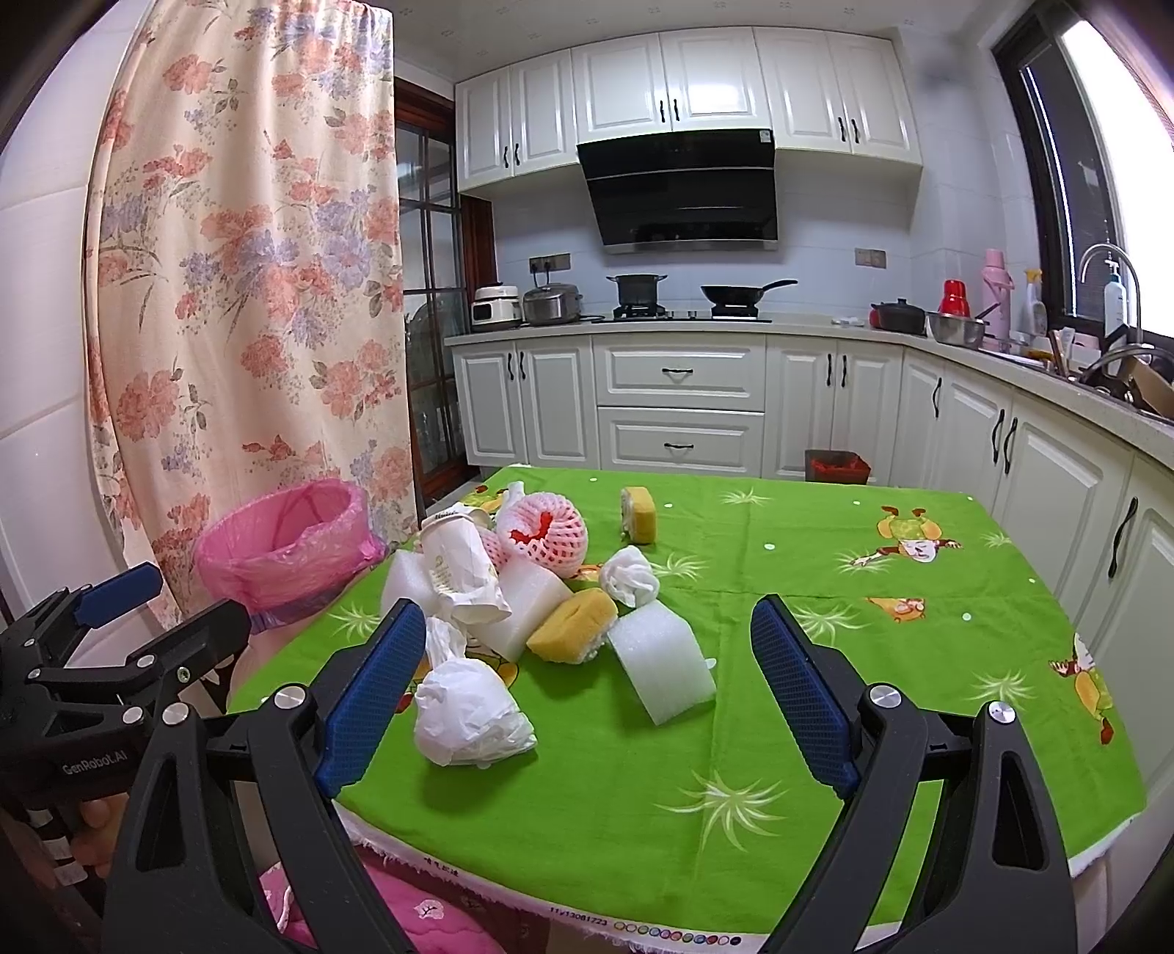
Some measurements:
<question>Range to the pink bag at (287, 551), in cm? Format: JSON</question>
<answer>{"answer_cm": 39.1}</answer>
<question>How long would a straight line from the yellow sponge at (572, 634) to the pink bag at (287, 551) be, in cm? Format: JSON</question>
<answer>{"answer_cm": 31.1}</answer>
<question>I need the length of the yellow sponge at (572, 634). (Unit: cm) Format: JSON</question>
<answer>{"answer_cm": 6.9}</answer>
